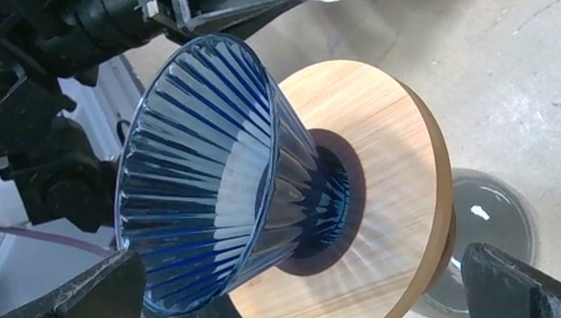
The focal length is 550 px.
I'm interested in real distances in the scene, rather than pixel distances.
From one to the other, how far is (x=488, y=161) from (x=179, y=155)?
0.190 metres

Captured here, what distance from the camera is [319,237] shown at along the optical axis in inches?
8.28

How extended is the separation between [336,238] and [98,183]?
315 millimetres

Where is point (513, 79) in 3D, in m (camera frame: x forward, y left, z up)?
(0.323, -0.137, 0.046)

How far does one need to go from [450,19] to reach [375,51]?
0.059 metres

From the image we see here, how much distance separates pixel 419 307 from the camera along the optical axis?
330 millimetres

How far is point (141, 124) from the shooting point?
8.62 inches

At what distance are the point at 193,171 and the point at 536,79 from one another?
0.678ft

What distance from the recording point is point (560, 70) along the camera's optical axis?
0.997 feet

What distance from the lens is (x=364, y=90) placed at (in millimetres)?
216

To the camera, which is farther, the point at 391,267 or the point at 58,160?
the point at 58,160

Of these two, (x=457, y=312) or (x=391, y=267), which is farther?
(x=457, y=312)

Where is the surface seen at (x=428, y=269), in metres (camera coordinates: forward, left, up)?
(0.186, -0.051, -0.038)

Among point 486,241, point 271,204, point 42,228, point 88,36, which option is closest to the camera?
point 271,204

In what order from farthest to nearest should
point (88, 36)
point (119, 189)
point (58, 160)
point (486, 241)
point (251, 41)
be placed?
point (251, 41)
point (58, 160)
point (88, 36)
point (486, 241)
point (119, 189)

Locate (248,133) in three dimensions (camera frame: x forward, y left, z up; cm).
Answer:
(22.6, 1.3, 1.0)

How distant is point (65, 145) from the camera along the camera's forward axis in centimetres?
46.1

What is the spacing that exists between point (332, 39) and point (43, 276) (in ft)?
1.755

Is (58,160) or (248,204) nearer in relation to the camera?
(248,204)

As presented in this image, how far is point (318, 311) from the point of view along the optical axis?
208mm

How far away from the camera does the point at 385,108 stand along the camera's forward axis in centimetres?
20.6

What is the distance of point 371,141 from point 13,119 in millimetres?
292

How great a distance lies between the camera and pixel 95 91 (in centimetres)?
70.4
